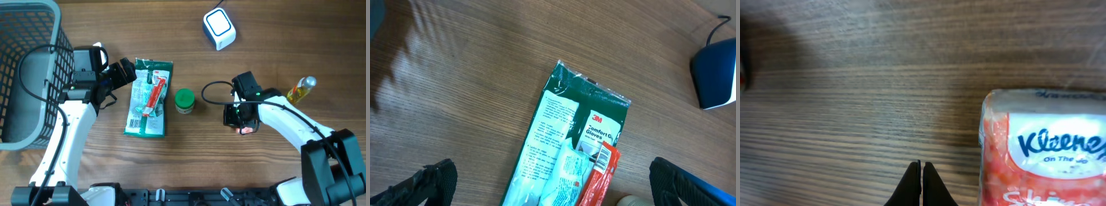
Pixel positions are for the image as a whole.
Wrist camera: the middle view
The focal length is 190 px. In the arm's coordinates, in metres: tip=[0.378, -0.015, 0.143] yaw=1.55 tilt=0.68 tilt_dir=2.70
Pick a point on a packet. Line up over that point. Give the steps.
Packet: pixel (567, 149)
Where the gripper would land: (514, 146)
Error right in the picture ≈ 0.062 m
Error up in the picture ≈ -0.002 m
Picture right, in the arm's axes = (cos(yaw), sin(yaw)) = (cos(1.55), sin(1.55)) = (0.021, 1.000)
Picture up, in the arm's axes = (-sin(yaw), cos(yaw)) = (-1.000, 0.021)
Move = error right × picture right + error up × picture up = 0.062 × (0.021, 1.000) + (-0.002) × (-1.000, 0.021) = (0.003, 0.062) m
Target = tip + move = (0.378, -0.015) + (0.003, 0.062) = (0.381, 0.047) m
Distance to move = √(0.003² + 0.062²) = 0.062 m
Lined up to begin with (within 0.02 m)? 0.062 ≥ 0.02, so no
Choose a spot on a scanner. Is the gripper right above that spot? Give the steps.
Scanner: pixel (716, 74)
Where the gripper would land: (514, 146)
Error right in the picture ≈ 0.345 m
Error up in the picture ≈ 0.125 m
Picture right, in the arm's axes = (cos(yaw), sin(yaw)) = (cos(1.55), sin(1.55)) = (0.021, 1.000)
Picture up, in the arm's axes = (-sin(yaw), cos(yaw)) = (-1.000, 0.021)
Move = error right × picture right + error up × picture up = 0.345 × (0.021, 1.000) + 0.125 × (-1.000, 0.021) = (-0.118, 0.348) m
Target = tip + move = (0.378, -0.015) + (-0.118, 0.348) = (0.260, 0.333) m
Distance to move = √((-0.118)² + 0.348²) = 0.367 m
Lined up (within 0.02 m)? 0.367 ≥ 0.02, so no
